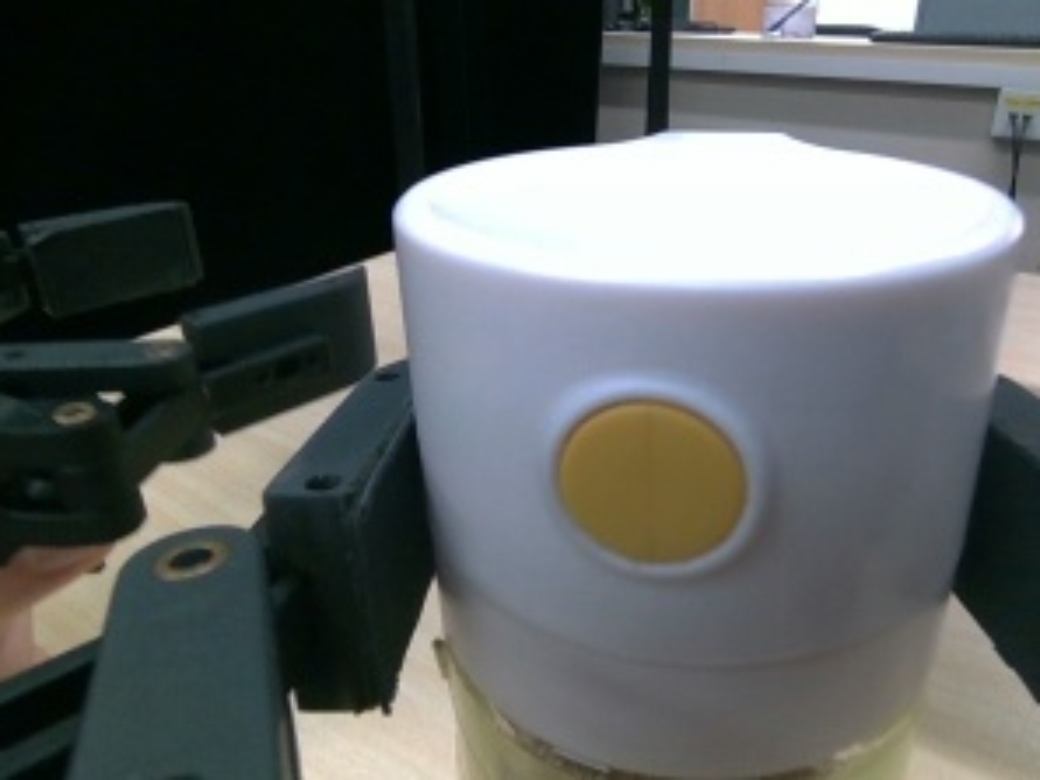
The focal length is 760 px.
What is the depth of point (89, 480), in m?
0.11
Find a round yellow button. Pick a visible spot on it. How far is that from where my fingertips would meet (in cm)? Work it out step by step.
Where the fingertips would meet: pixel (671, 401), depth ≈ 11.2 cm
Round yellow button: pixel (653, 459), depth ≈ 6.0 cm
Ahead = object depth - fingertip depth = 6.0 - 11.2 = -5.2 cm
Right of the fingertips ≈ -0.6 cm
Down from the fingertips ≈ 0.1 cm
Total distance = √(ahead² + right² + down²) = √((-5.2)² + (-0.6)² + 0.1²) = 5.2 cm
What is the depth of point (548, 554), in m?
0.07
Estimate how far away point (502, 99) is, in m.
1.47
